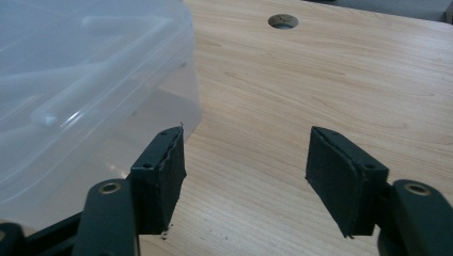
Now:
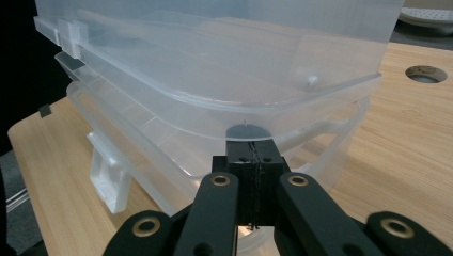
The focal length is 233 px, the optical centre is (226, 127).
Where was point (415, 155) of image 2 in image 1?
[265, 92]
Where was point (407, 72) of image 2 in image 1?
[270, 20]
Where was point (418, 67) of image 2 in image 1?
[279, 16]
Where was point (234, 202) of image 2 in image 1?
on the gripper
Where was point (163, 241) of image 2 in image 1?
on the gripper
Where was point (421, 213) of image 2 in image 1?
[263, 140]
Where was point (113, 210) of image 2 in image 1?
out of view
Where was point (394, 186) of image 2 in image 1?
[246, 121]
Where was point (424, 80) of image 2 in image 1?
[283, 27]
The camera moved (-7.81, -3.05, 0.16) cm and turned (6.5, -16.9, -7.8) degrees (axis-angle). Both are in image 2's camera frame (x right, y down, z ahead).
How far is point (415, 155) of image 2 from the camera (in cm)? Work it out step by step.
Same point in image 1: (265, 92)
Lens distortion: small
Without the rotation = (265, 92) rotated by (-6.5, 16.9, 7.8) degrees = (344, 128)
Disparity in x = 344 - 415 = -71 px
Pixels from centre = 344 - 226 = 118 px
Depth = (focal length * move right - pixels from centre * move ahead) / disparity = (233 * (-7.81) - 118 * 0.16) / (-71) = (-1819.73 - 18.88) / (-71) = -1838.61 / (-71) = 25.9 cm
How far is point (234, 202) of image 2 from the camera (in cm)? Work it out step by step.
Same point in image 1: it moves with the camera, so can't triangulate
Depth by eye: about 6.3 cm
